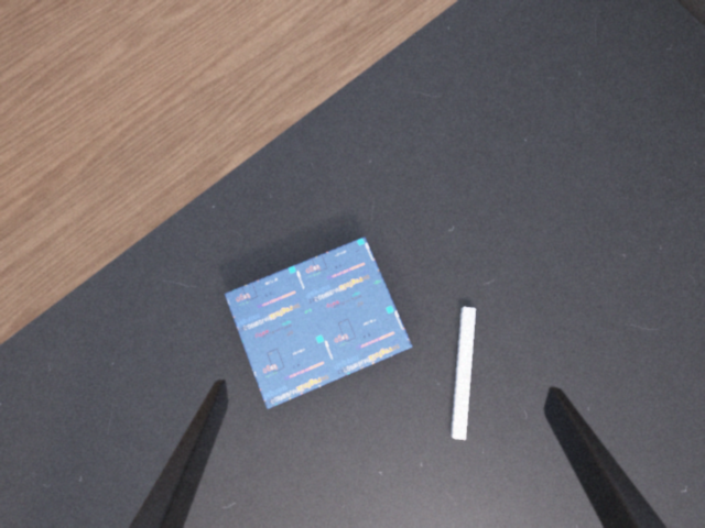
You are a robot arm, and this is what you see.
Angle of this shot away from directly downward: 10°
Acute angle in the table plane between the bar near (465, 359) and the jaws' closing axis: 84°
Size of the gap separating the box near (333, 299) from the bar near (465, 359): 4.3 cm
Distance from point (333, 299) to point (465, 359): 12.2 cm
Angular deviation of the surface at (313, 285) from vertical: 90°
